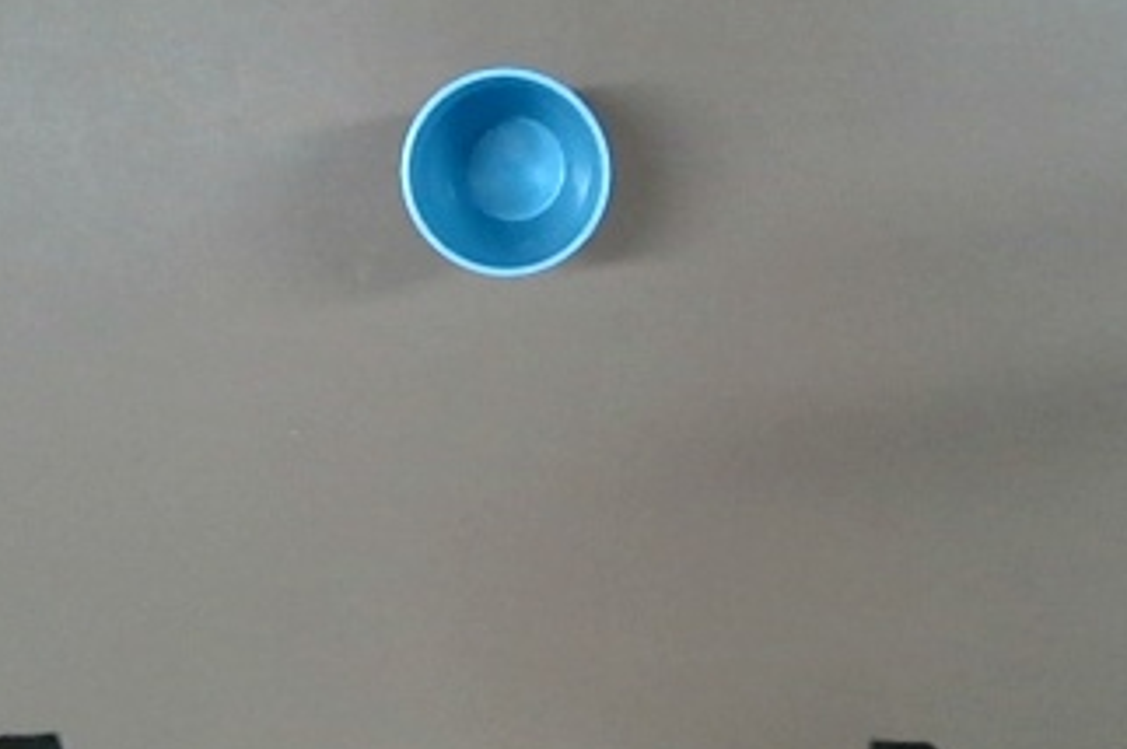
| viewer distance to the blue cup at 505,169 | 0.604 m |
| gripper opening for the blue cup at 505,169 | 0.085 m |
